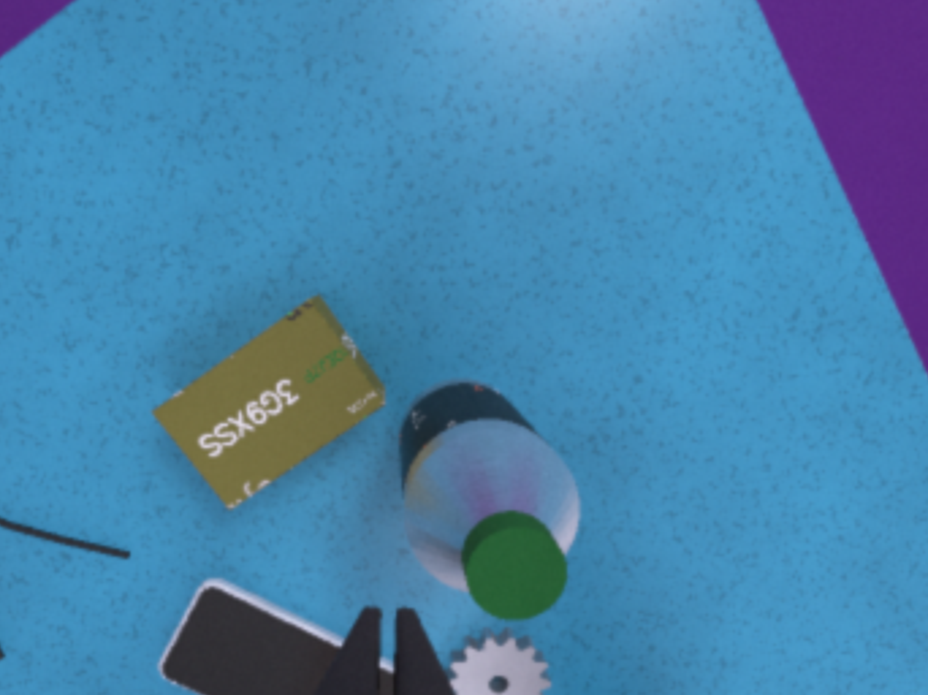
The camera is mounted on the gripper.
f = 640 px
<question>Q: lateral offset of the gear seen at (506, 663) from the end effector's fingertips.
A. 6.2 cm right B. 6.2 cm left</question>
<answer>A</answer>
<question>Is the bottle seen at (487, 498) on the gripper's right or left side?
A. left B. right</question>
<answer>B</answer>
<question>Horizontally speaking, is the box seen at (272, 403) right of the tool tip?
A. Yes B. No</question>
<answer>B</answer>
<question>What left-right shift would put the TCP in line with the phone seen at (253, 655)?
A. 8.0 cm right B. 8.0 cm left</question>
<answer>B</answer>
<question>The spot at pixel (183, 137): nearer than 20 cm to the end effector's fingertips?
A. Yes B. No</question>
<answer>B</answer>
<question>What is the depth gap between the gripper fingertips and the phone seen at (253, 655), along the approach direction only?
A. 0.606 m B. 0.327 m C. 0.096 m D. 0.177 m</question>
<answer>D</answer>
